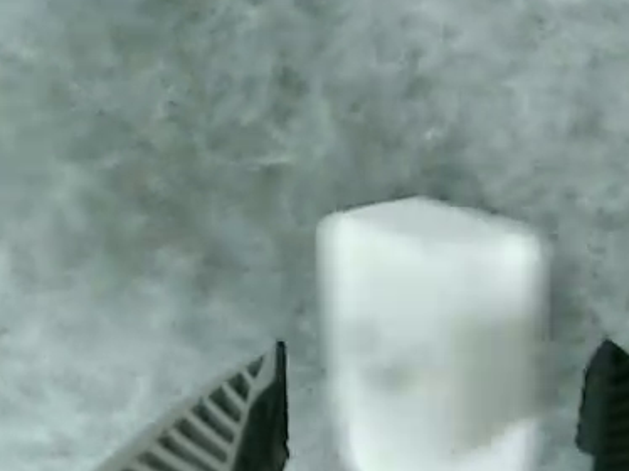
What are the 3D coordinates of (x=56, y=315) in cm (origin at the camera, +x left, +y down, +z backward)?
(4.3, 1.3, -13.1)

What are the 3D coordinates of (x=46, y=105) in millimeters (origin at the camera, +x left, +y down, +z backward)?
(40, -19, -115)

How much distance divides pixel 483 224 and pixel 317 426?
4.8cm

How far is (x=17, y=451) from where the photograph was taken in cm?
14.5

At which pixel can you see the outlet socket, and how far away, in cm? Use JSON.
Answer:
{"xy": [429, 337], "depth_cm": 12.3}

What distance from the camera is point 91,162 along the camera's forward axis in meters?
0.119

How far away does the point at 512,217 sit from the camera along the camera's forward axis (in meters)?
0.116

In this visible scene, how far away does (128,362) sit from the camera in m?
0.134

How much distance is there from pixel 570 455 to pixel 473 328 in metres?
0.033

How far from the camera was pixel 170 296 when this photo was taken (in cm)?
12.8

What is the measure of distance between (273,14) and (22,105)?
1.59 inches

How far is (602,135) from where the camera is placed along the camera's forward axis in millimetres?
109

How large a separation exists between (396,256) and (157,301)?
41 millimetres

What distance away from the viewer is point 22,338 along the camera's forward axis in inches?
5.27

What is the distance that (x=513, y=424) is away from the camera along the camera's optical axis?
13.1 centimetres
